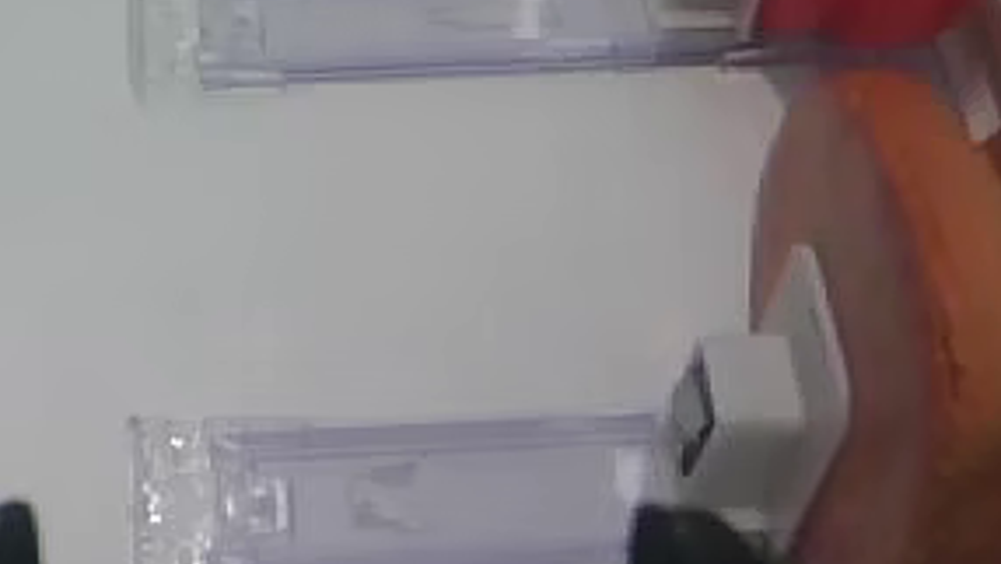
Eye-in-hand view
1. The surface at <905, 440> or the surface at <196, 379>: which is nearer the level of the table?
The surface at <196, 379>
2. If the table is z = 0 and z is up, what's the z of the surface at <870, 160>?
Approximately 9.5 cm
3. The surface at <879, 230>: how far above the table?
Approximately 9.0 cm
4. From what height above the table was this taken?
Approximately 31.6 cm
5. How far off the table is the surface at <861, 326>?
Approximately 7.4 cm
